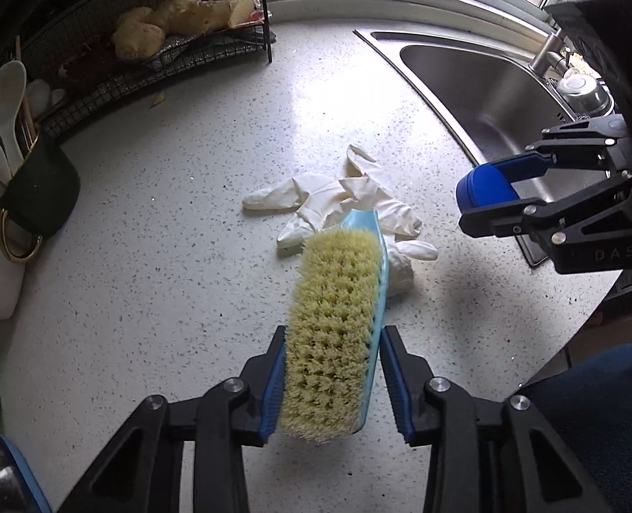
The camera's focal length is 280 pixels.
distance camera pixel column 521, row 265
18.8 cm

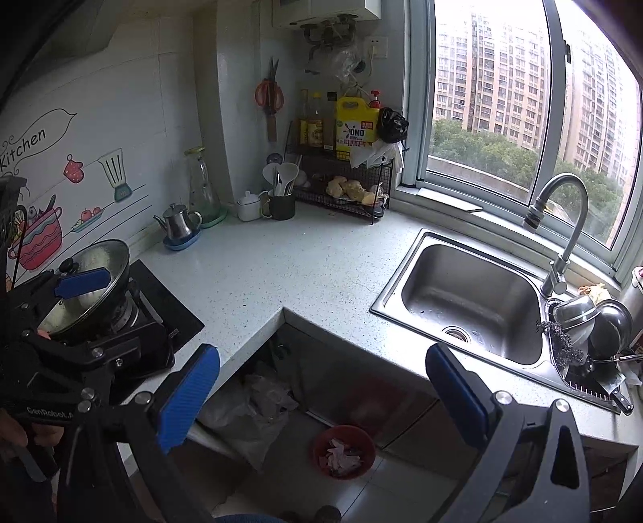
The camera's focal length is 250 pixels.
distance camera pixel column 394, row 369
37.5 cm

